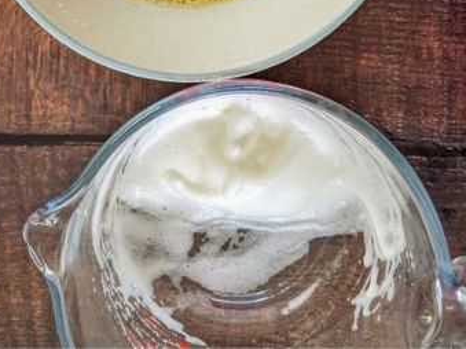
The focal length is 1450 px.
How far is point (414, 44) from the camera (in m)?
0.73
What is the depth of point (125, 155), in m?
0.72
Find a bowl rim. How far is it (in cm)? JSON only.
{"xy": [30, 4], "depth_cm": 66.7}
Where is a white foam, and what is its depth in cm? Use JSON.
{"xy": [241, 202], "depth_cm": 73.0}
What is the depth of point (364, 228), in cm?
72.7
